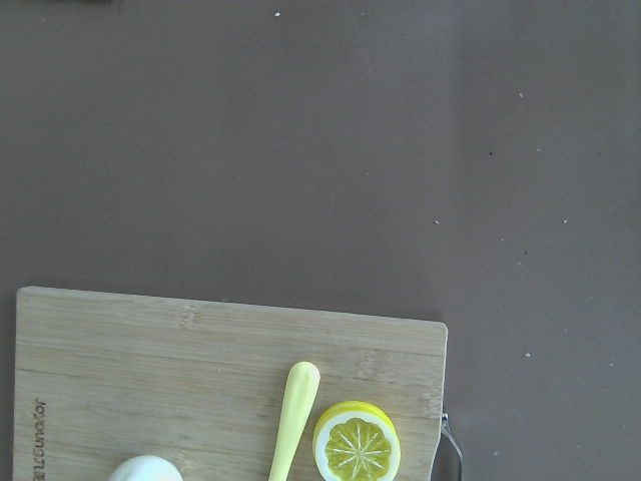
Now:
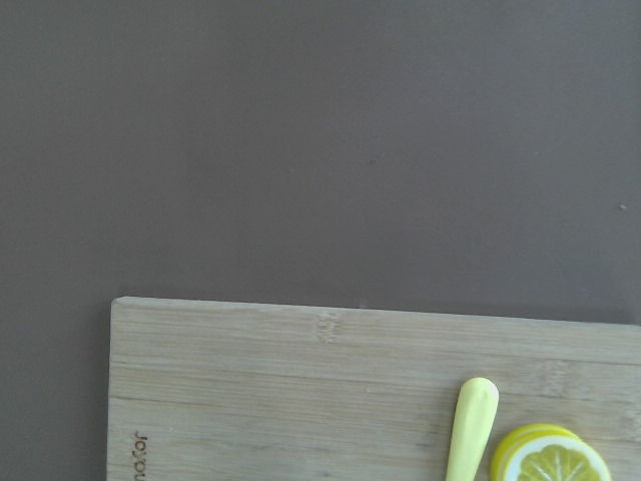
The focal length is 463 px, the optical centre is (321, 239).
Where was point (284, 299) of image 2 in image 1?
[160, 292]
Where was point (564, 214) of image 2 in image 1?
[386, 228]
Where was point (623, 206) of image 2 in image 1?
[435, 223]
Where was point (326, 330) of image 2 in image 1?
[187, 319]
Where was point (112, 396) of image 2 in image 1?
[18, 368]
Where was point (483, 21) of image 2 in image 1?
[324, 61]
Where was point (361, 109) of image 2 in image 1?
[223, 134]
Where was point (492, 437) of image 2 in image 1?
[314, 410]
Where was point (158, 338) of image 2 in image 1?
[54, 322]
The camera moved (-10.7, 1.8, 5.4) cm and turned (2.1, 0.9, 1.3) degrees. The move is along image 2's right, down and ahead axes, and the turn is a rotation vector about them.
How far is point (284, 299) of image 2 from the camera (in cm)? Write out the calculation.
In image 1: (160, 292)
Lens distortion: small
Corrected for the turn = (160, 292) rotated by (-2.1, -0.9, -1.3) degrees = (152, 313)
Parallax in x = 152 - 284 = -132 px
Pixels from centre = 152 - 321 = -169 px
Depth = (focal length * move right - pixels from centre * move ahead) / parallax = (463 * (-10.7) - (-169) * 5.4) / (-132) = (-4954.1 - (-912.6)) / (-132) = -4041.5 / (-132) = 30.6 cm
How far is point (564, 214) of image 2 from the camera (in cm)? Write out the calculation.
In image 1: (386, 228)
Lens distortion: small
Corrected for the turn = (386, 228) rotated by (-2.1, -0.9, -1.3) degrees = (379, 244)
Parallax in x = 379 - 564 = -185 px
Pixels from centre = 379 - 321 = 58 px
Depth = (focal length * move right - pixels from centre * move ahead) / parallax = (463 * (-10.7) - 58 * 5.4) / (-185) = (-4954.1 - 313.2) / (-185) = -5267.3 / (-185) = 28.5 cm
